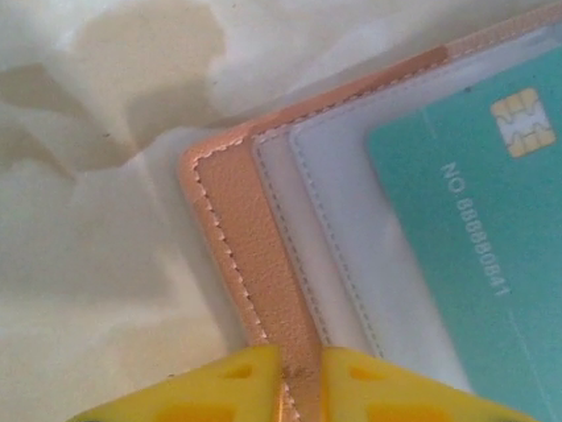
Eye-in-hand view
(1) Judging from the image, how far is the teal credit card @ column 544, row 259 from the salmon-pink card holder @ column 247, row 259?
Solution: 2.2 in
(2) What distance separates the salmon-pink card holder @ column 247, row 259 from the camera?
Solution: 3.9 in
(3) What's the straight distance from the spot at column 443, row 133 over to the spot at column 424, row 12?
Solution: 1.1 in
(4) Between the spot at column 396, row 401 and the spot at column 424, row 12, what's closest to the camera?
Solution: the spot at column 396, row 401
(5) I'm wondering how far the spot at column 259, row 290 is from the spot at column 56, row 3.
Solution: 2.4 in
